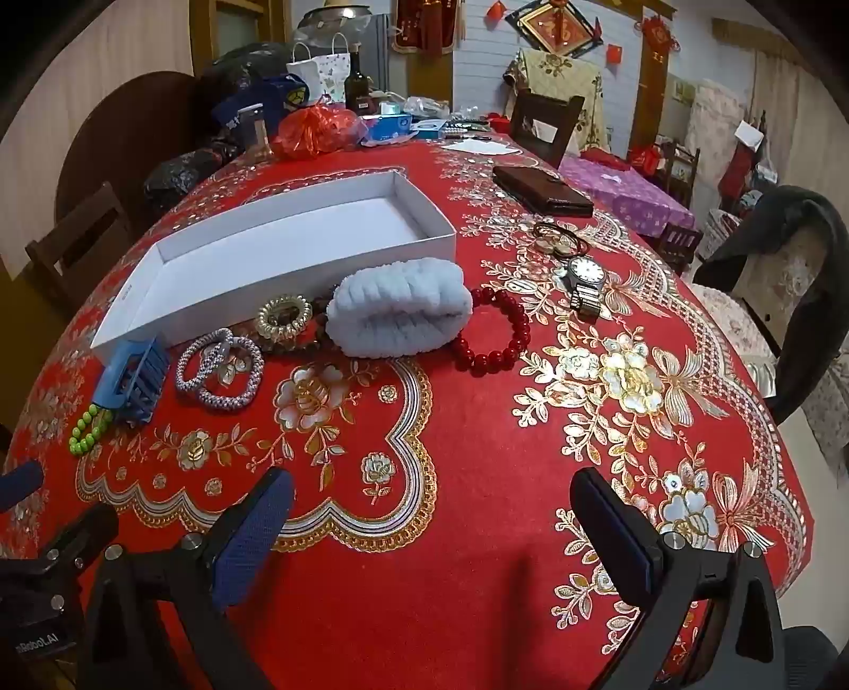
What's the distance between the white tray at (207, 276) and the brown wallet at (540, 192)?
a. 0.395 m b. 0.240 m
a
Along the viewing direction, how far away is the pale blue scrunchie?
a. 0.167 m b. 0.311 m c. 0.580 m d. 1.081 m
a
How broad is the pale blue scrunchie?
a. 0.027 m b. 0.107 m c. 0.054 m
c
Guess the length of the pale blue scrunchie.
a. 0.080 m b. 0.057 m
a
